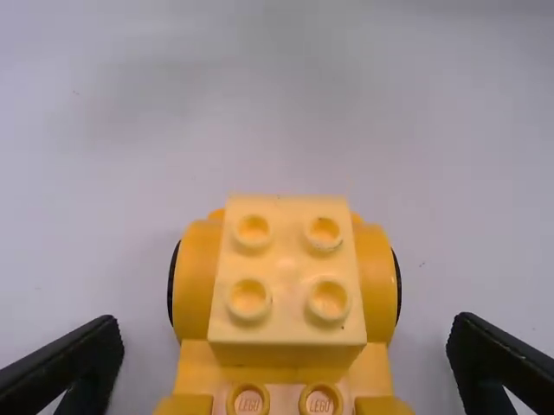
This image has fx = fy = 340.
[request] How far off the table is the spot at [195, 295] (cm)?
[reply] The spot at [195, 295] is 3.0 centimetres above the table.
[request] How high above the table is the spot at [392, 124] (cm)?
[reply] Relative to the table, the height of the spot at [392, 124] is 0.0 centimetres.
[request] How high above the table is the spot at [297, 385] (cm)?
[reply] The spot at [297, 385] is 2.1 centimetres above the table.
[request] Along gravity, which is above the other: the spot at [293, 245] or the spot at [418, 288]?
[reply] Of the spot at [293, 245] and the spot at [418, 288], the spot at [293, 245] is higher.
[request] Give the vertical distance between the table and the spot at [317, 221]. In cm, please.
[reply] The spot at [317, 221] is 4.0 centimetres above the table.
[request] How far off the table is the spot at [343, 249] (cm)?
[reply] Measured up from the table, the spot at [343, 249] is at 3.9 centimetres.
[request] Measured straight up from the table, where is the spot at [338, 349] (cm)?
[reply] Relative to the table, the height of the spot at [338, 349] is 3.5 centimetres.
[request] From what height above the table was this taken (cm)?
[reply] The lens's height over the table is 10.7 centimetres.
